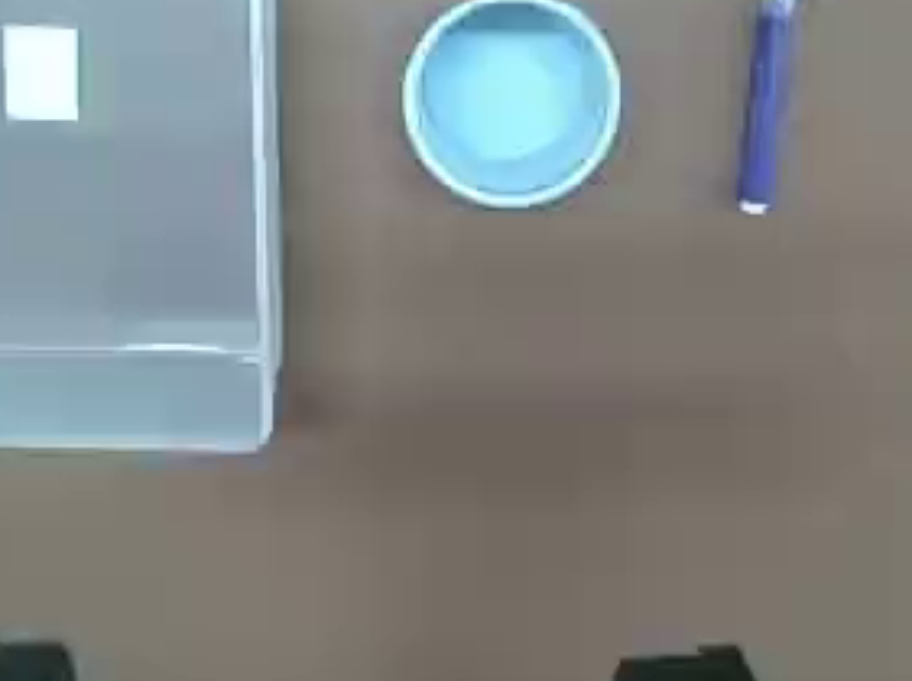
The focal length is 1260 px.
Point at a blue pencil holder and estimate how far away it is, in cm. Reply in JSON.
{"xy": [514, 98], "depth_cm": 61.4}
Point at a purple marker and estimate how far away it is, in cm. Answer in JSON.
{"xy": [767, 82], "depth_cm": 60.6}
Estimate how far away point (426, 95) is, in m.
0.61
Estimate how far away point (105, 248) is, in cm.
63.5
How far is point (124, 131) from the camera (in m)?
0.62
